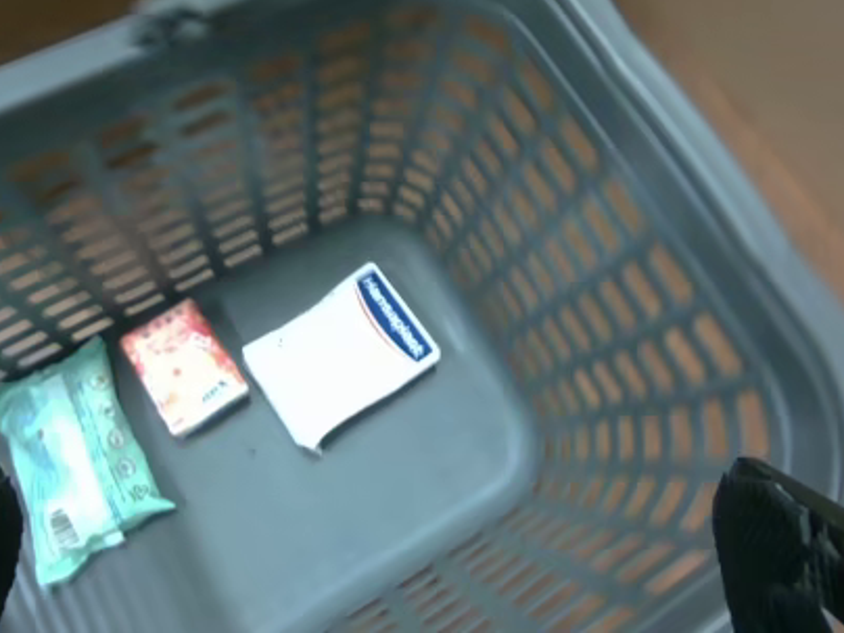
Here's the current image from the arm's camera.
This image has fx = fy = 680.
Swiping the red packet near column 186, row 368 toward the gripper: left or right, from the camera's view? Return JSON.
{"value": "right"}
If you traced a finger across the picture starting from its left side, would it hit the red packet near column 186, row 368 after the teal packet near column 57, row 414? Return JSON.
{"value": "yes"}
